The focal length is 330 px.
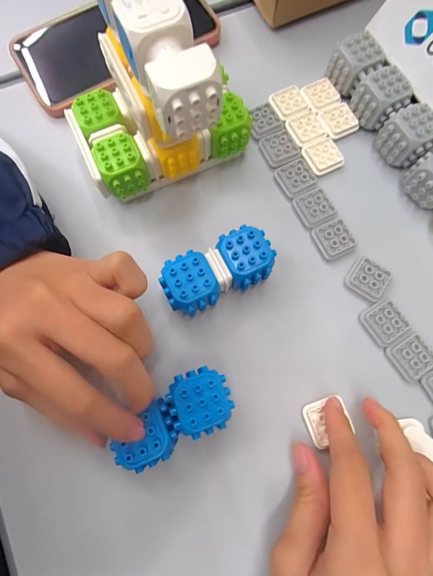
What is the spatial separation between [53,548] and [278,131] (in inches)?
12.85

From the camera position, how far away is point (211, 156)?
250 mm

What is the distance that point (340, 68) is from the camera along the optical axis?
26.2cm

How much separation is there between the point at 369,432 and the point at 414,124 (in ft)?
0.71

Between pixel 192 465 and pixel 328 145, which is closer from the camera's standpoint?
pixel 192 465

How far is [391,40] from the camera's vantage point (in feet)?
0.84

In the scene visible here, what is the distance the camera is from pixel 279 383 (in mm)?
225

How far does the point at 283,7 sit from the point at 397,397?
328 millimetres

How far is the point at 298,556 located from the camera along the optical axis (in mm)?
162

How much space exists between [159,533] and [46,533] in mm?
69

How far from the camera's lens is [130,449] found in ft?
0.59

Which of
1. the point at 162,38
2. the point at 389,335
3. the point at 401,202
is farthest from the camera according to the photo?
the point at 401,202

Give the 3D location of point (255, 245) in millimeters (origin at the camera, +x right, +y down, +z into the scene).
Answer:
(25, -28, 212)

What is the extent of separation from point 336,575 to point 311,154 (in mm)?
260

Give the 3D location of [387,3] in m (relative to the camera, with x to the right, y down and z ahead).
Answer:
(0.132, -0.220, 0.254)

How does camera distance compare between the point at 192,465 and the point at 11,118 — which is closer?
the point at 192,465

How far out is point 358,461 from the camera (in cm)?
16.5

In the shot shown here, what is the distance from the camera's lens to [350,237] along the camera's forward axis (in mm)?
243

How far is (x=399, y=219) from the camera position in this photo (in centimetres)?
25.7

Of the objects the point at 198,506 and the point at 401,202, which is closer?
the point at 198,506

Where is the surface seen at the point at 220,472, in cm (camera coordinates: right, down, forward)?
(0.3, 11.9, 21.3)

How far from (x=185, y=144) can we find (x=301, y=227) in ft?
0.34

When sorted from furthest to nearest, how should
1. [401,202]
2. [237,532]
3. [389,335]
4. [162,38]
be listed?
[401,202] → [389,335] → [237,532] → [162,38]
